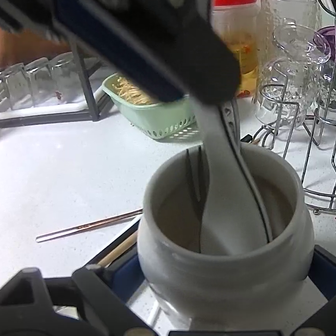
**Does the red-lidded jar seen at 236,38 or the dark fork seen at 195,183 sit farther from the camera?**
The red-lidded jar, by depth.

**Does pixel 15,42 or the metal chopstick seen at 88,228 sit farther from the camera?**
Pixel 15,42, by depth.

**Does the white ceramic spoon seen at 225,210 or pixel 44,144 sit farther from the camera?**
Pixel 44,144, by depth.

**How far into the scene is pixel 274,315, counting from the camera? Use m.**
Around 0.092 metres.

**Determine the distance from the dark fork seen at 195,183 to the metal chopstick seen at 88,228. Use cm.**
18.1 centimetres or so.

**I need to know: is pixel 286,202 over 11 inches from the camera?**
No.

